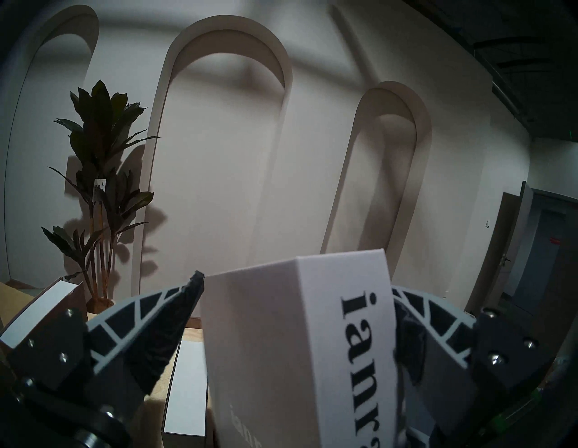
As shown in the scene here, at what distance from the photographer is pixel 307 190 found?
153.0cm

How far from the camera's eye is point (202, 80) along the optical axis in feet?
4.510

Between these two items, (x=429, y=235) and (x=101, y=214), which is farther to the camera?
(x=429, y=235)

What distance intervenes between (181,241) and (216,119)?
91.2 cm

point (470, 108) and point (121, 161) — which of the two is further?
point (470, 108)

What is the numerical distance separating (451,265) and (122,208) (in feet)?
9.567

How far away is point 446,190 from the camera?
186.4 cm

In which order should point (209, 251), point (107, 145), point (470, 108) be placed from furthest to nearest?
1. point (470, 108)
2. point (209, 251)
3. point (107, 145)

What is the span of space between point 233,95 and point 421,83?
4.936 ft

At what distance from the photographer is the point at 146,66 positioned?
110.6cm

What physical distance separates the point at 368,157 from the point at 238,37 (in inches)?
53.11

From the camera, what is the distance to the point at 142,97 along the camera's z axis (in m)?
1.145

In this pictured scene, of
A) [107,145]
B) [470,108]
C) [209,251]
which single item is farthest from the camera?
[470,108]

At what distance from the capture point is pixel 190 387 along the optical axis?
23.1 centimetres

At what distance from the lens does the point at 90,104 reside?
83.0 cm

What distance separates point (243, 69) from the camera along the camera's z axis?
142.0cm

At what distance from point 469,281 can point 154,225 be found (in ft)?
12.149

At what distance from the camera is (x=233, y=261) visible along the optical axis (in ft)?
5.615

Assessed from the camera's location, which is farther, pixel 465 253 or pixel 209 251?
pixel 465 253

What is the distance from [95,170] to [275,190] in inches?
40.42

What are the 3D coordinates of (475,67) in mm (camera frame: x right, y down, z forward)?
(1949, -1575, 1690)

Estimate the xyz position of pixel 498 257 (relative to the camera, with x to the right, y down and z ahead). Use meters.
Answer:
(3.179, 0.512, 2.695)

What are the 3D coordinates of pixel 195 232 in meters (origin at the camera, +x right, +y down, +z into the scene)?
(-0.651, 0.071, 1.595)
